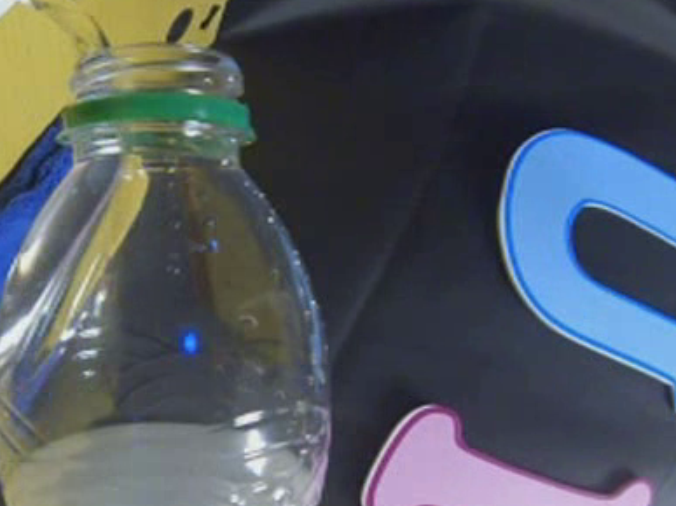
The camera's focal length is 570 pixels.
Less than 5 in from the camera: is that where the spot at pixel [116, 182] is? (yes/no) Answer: Yes
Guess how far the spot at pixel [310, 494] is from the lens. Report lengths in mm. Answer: About 91 mm
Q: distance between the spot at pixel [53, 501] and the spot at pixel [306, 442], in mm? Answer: About 44 mm
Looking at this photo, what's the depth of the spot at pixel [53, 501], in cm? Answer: About 7.3 cm
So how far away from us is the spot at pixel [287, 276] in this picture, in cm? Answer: About 9.3 cm
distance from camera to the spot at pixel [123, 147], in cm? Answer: About 8.6 cm
